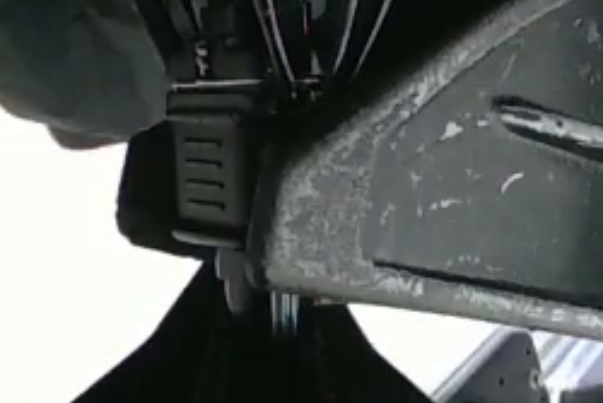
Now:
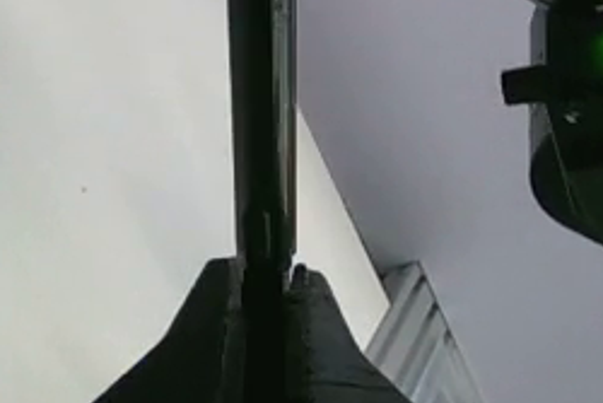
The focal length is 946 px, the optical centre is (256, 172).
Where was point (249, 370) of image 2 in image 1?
on the gripper
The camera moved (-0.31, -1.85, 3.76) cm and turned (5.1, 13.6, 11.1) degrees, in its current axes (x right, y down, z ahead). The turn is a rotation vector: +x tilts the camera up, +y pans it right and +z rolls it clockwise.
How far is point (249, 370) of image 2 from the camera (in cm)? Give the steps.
Match in image 1: it moves with the camera, so can't triangulate
Estimated depth ≈ 10.3 cm
